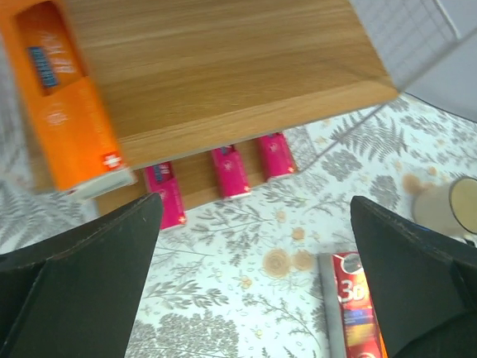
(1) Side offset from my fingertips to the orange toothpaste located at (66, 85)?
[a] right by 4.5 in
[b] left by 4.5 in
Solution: b
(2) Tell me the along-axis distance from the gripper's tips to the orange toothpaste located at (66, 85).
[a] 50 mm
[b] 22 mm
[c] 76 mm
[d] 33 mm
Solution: c
